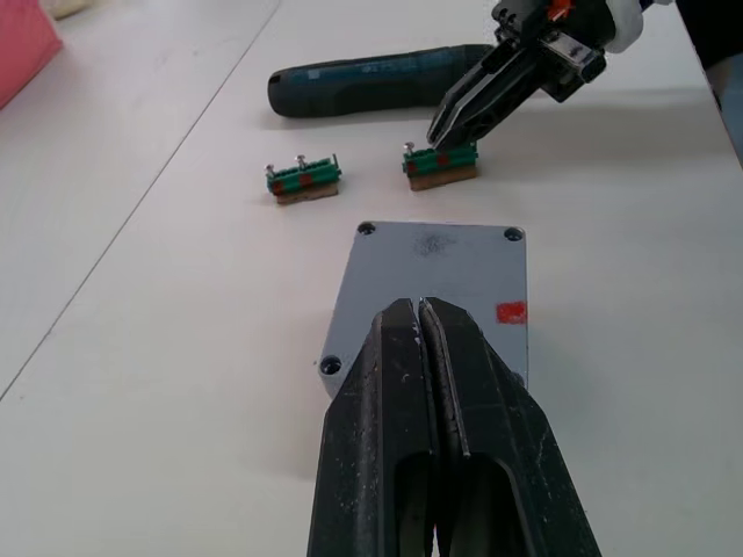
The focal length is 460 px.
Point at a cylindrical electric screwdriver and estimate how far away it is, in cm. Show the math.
Location: (372, 79)
Opposite edges: (378, 56), (385, 109)
Size in pixels = sqrt((385 - 378)^2 + (109 - 56)^2) = 53 px
Physical size ≈ 3.7 cm
Distance = focal length * physical size / size in pixels = 460 * 3.7 / 53 = 32.1 cm
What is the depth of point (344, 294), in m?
0.176
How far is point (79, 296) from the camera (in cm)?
28.3
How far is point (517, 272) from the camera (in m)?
0.171
